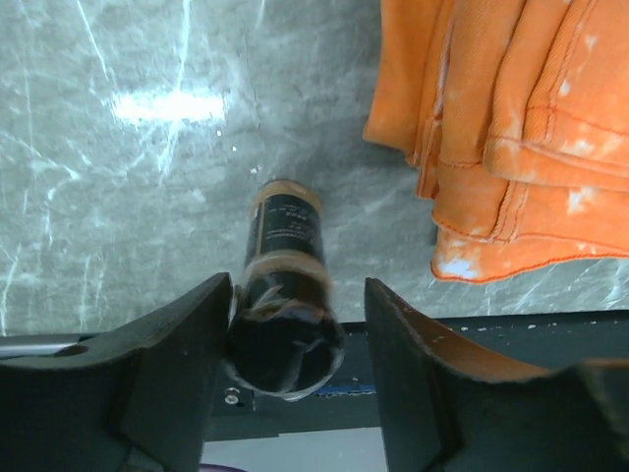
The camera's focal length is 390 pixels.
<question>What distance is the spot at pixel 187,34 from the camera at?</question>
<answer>0.167m.</answer>
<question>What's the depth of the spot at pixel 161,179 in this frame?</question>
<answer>0.205m.</answer>
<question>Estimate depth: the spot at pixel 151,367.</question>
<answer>0.078m.</answer>
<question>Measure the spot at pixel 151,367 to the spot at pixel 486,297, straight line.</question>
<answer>0.246m.</answer>
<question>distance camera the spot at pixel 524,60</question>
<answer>0.141m.</answer>
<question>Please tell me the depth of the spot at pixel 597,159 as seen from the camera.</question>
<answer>0.173m.</answer>
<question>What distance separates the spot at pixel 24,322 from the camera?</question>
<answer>0.256m.</answer>
